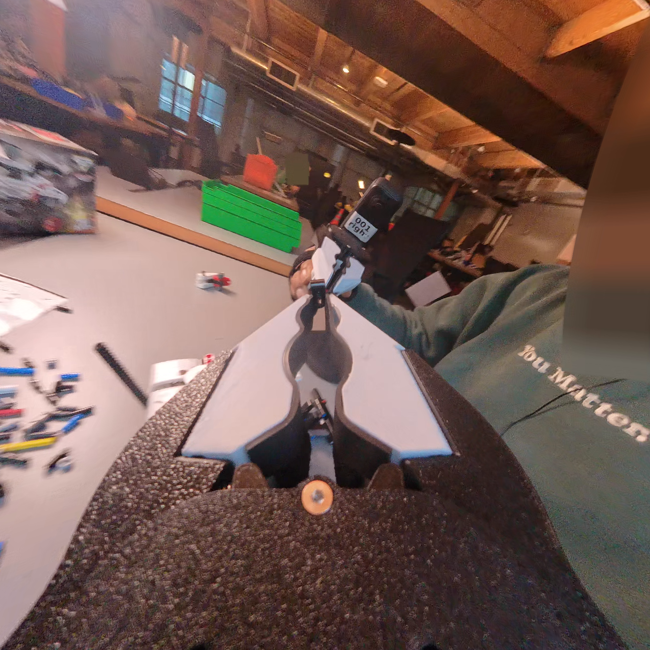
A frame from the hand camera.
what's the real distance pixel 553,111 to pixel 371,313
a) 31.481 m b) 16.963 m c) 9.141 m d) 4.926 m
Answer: d) 4.926 m
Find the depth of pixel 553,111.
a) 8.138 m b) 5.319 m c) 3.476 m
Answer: c) 3.476 m
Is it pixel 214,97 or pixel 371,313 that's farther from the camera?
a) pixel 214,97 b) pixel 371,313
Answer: a) pixel 214,97
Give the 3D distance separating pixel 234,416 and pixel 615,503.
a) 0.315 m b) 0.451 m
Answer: a) 0.315 m
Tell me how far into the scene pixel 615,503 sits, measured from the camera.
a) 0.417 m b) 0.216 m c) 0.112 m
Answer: b) 0.216 m
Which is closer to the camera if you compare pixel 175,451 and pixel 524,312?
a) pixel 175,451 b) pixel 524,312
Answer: a) pixel 175,451
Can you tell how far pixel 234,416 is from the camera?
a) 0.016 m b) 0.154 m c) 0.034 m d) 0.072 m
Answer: d) 0.072 m
